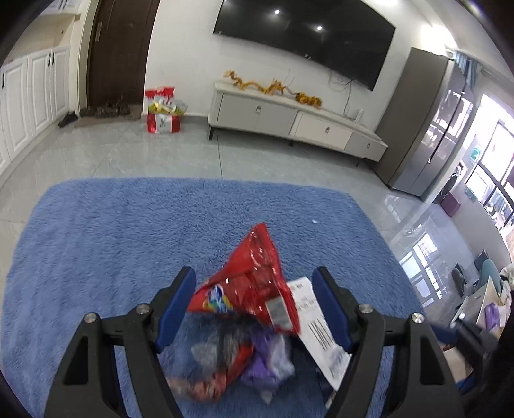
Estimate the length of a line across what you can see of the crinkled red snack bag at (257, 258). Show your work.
Real size ≈ 6.5 cm
Edges: (245, 313), (265, 225)
Size in pixels = √((265 - 245)² + (313 - 225)²) = 90 px
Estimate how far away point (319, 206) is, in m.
0.311
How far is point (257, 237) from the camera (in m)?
0.145
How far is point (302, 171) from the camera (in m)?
1.412
